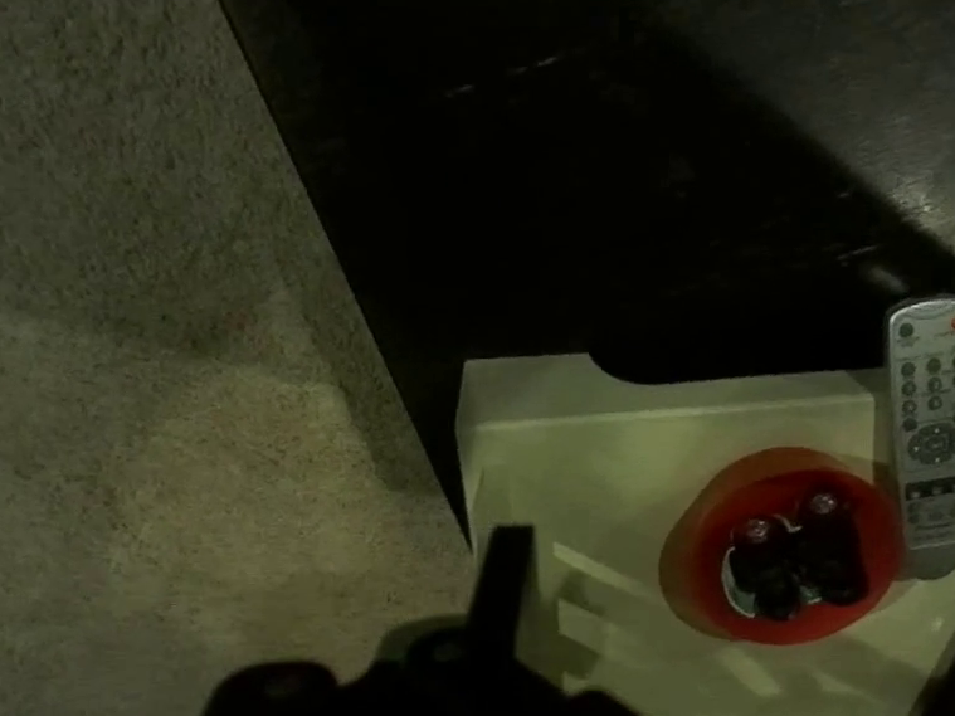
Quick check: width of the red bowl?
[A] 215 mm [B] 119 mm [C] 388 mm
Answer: B
